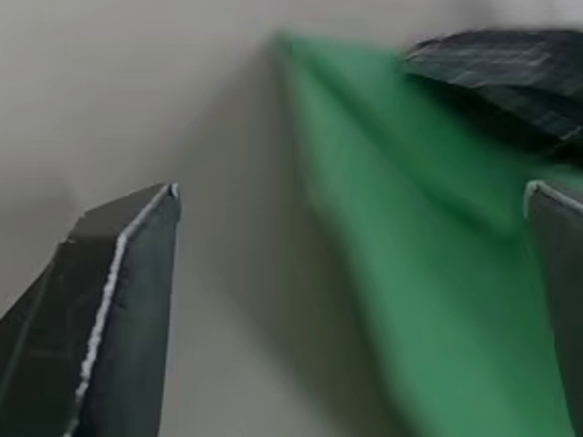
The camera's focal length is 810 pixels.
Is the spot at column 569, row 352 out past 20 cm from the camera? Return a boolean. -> false
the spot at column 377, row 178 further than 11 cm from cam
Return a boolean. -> true
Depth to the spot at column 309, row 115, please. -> The camera sees the spot at column 309, row 115 at a depth of 15.7 cm.
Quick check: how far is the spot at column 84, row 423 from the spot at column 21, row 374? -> The estimated distance from the spot at column 21, row 374 to the spot at column 84, row 423 is 0.7 cm.
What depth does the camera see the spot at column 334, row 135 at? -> The spot at column 334, row 135 is at a depth of 16.0 cm.
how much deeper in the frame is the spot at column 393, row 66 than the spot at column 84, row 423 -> The offset in depth of the spot at column 393, row 66 relative to the spot at column 84, row 423 is 11.5 cm.
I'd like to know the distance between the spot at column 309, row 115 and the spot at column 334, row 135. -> The segment joining the spot at column 309, row 115 and the spot at column 334, row 135 has a length of 0.7 cm.
